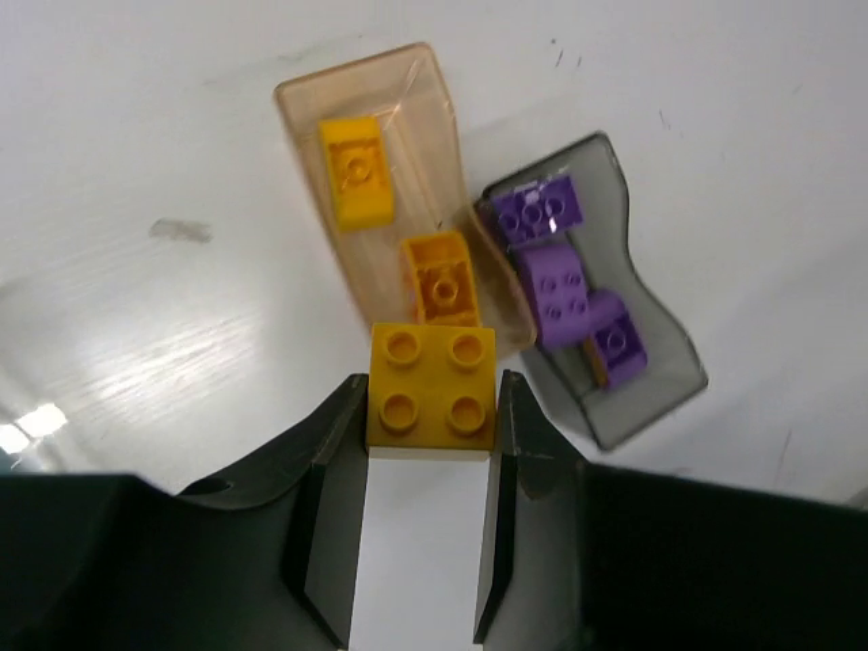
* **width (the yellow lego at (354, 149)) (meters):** 0.033
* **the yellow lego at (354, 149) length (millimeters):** 59
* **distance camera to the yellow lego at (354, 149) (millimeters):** 293
